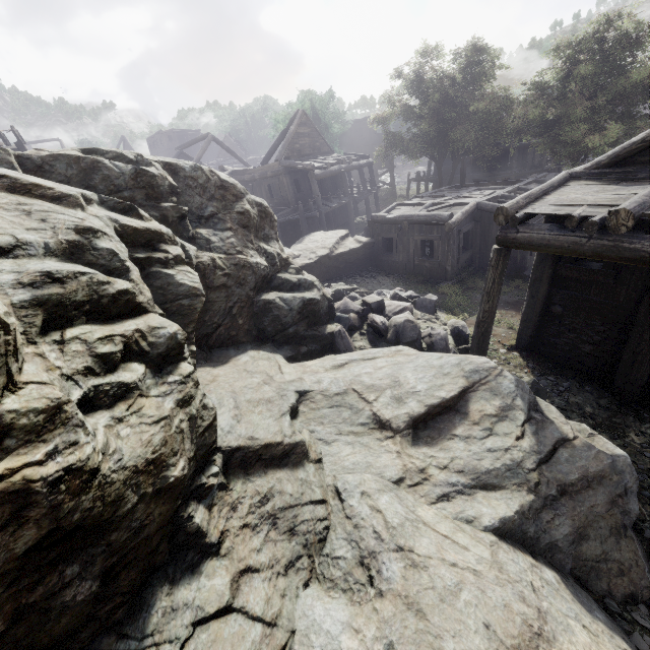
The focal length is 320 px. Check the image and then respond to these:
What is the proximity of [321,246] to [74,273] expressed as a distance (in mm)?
14095

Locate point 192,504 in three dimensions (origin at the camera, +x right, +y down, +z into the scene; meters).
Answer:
(-1.47, 1.99, 3.61)

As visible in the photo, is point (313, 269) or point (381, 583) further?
point (313, 269)

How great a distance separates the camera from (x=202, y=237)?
7.10m

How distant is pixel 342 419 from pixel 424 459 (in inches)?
60.8

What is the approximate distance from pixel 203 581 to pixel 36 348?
278cm

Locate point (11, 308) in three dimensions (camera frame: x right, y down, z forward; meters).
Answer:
(-2.33, -0.12, 2.42)

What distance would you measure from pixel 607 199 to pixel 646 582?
6.37m

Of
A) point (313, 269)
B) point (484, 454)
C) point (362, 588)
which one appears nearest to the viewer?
point (362, 588)

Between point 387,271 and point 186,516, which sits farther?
point 387,271

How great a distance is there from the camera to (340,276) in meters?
17.5

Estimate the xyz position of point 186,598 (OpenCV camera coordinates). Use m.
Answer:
(-1.35, 2.66, 3.15)

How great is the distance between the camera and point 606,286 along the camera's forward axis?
25.5 ft

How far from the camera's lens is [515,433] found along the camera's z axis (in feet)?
18.7

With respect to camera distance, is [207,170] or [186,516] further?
[207,170]

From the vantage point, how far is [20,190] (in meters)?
3.49

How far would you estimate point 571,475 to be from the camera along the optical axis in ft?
17.3

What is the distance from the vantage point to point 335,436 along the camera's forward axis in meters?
5.75

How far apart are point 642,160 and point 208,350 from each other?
32.6 ft

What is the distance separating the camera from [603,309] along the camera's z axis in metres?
7.94

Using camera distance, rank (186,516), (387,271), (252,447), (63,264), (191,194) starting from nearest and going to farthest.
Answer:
1. (63,264)
2. (186,516)
3. (252,447)
4. (191,194)
5. (387,271)

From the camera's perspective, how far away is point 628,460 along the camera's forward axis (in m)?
5.51

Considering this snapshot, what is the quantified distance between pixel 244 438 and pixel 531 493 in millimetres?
4504
